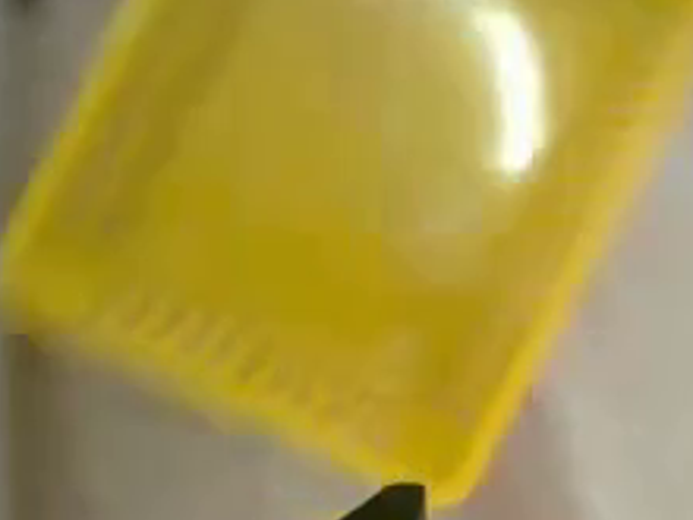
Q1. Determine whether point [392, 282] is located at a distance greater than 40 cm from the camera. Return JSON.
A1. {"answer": false}

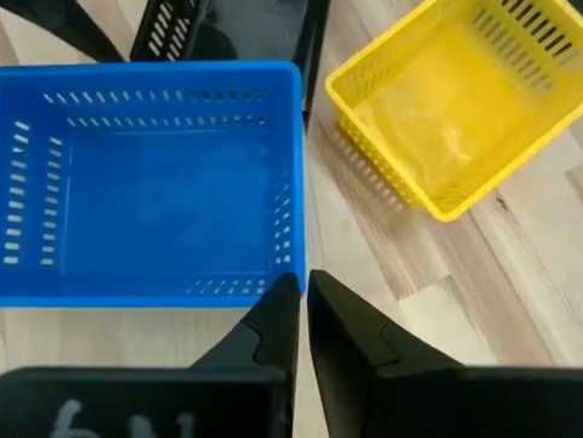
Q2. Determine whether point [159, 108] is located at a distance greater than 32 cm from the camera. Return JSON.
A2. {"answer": false}

